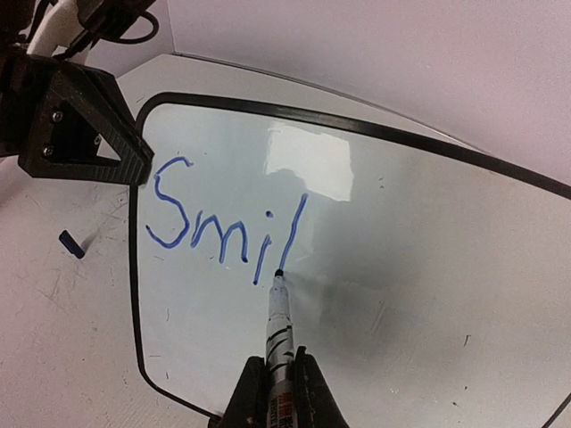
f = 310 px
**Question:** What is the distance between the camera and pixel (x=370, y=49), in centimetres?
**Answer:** Roughly 46.4 cm from the viewpoint.

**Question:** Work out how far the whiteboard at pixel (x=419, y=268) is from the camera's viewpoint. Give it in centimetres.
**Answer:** The camera is 12.7 cm from the whiteboard at pixel (x=419, y=268).

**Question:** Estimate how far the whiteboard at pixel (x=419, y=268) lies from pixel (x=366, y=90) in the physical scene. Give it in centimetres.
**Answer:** Straight line: 48.7 cm.

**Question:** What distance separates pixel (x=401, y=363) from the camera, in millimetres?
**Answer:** Approximately 139 mm.

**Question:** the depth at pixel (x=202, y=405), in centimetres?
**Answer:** Pixel (x=202, y=405) sits about 18.7 cm away.

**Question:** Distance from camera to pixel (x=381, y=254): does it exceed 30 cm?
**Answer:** No.

